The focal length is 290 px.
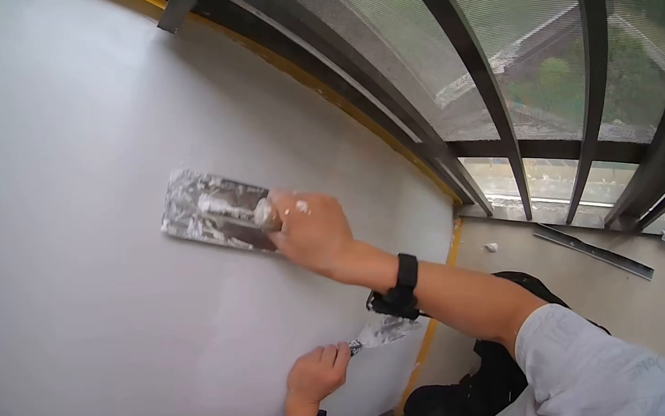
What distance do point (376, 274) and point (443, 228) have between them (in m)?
0.562

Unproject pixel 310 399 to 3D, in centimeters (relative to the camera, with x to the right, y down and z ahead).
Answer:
(-2.7, 32.8, 40.8)

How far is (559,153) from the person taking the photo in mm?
549

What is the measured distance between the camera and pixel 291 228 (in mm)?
303

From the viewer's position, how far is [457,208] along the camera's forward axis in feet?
2.743

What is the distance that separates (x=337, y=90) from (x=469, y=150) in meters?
0.248

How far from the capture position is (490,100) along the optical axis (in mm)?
268

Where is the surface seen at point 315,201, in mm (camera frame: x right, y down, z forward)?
(-19, -7, 313)

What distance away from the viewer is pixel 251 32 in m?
0.283

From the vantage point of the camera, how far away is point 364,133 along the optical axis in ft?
1.687

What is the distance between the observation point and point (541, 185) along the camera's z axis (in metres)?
0.662

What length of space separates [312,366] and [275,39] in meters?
0.473

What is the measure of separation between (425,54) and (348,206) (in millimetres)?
290

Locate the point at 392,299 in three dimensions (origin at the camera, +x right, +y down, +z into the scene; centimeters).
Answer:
(7.0, 10.3, 30.6)

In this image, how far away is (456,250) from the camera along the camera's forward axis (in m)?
0.829

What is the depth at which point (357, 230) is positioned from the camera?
515 millimetres
